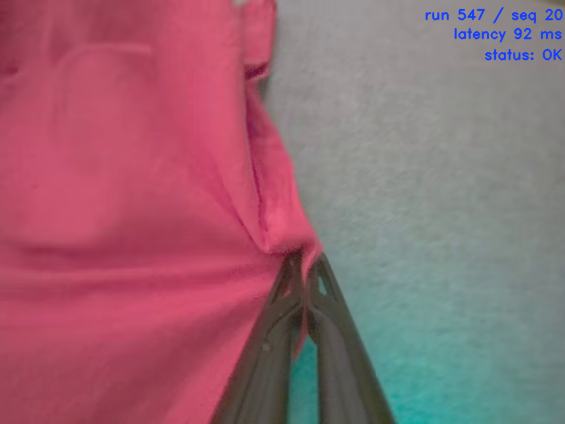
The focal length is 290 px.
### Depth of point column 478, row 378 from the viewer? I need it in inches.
The camera's distance to point column 478, row 378 comes out to 3.5 inches.

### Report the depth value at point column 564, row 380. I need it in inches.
In camera coordinates, point column 564, row 380 has a depth of 3.4 inches.

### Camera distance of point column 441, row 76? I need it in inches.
The photo places point column 441, row 76 at a depth of 6.2 inches.

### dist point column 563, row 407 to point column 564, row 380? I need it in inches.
Measured in 3D, the distance from point column 563, row 407 to point column 564, row 380 is 0.3 inches.

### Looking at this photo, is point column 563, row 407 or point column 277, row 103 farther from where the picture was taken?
Between point column 563, row 407 and point column 277, row 103, the greater distance from the camera belongs to point column 277, row 103.

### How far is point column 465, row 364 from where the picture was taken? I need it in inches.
In this image, the depth of point column 465, row 364 is roughly 3.6 inches.

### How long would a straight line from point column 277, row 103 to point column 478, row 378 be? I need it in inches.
Taking depth into account, point column 277, row 103 and point column 478, row 378 are 5.6 inches apart.

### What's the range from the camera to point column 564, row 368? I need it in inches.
The distance between the lens and point column 564, row 368 is 3.5 inches.

